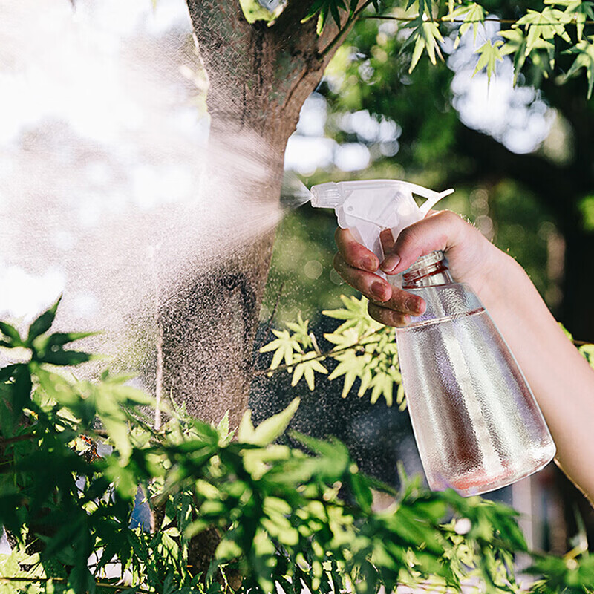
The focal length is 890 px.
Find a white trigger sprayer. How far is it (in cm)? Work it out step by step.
Location: (449, 353)
Endpoints: (367, 182), (509, 482)
Size in the image = sqrt((509 - 367)**2 + (482 - 182)**2) = 332 px
Physical size ~ 21.5 cm
Distance = focal length * physical size / size in the image = 890 * 21.5 / 332 = 57.6 cm
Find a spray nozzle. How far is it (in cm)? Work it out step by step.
Location: (375, 206)
Endpoints: (312, 205), (451, 193)
Size in the image = sqrt((451 - 312)**2 + (205 - 193)**2) = 140 px
Physical size ~ 9.0 cm
Distance = focal length * physical size / size in the image = 890 * 9.0 / 140 = 57.2 cm
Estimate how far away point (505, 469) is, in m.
0.562
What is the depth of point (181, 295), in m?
0.660
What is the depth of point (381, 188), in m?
0.575
